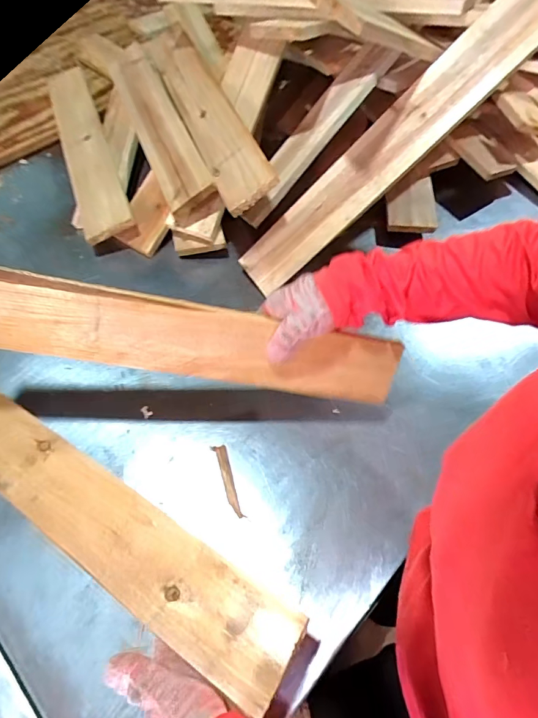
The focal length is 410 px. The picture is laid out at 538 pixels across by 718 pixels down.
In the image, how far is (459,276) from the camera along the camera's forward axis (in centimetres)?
37.1

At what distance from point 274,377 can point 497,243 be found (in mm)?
247

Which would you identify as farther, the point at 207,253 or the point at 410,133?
the point at 207,253

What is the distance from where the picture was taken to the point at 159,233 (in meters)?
0.66

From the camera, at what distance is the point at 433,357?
1.904 feet

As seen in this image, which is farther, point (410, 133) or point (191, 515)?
point (410, 133)

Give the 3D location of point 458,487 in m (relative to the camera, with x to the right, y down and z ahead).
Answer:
(0.115, 0.078, 0.247)

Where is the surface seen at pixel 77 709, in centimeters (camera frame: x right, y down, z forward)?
(-17.8, 32.5, 37.9)

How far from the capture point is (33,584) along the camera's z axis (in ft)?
1.40

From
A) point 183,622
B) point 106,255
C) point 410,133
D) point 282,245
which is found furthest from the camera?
point 106,255

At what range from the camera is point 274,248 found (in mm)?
611

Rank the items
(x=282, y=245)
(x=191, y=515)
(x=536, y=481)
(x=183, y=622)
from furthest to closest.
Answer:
(x=282, y=245) > (x=191, y=515) > (x=183, y=622) > (x=536, y=481)

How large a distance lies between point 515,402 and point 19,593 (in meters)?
0.49

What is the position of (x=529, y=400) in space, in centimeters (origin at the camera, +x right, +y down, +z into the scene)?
(13.2, 2.1, 20.7)

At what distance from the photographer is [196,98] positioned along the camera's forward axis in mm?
669

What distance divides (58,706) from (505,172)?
935 mm

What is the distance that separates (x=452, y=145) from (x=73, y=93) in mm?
748

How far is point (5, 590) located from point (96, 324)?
0.966 ft

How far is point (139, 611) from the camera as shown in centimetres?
34.3

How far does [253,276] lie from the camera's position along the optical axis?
0.63 metres

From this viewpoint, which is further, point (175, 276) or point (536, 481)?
point (175, 276)

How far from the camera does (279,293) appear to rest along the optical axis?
0.42 metres

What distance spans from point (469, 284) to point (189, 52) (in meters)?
0.67
